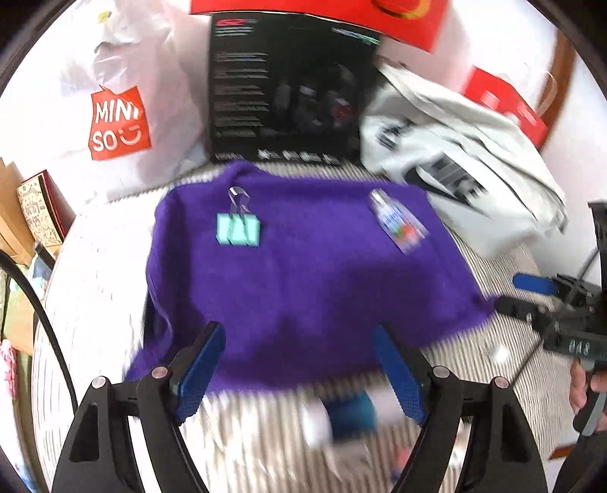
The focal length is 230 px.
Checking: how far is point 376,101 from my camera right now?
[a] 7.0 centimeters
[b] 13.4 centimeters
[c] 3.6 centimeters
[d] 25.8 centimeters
d
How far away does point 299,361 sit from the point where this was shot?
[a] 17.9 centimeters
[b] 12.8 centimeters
a
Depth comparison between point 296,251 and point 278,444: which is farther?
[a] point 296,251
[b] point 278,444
a
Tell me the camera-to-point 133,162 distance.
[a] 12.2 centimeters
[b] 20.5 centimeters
b
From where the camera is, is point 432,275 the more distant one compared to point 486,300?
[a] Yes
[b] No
a
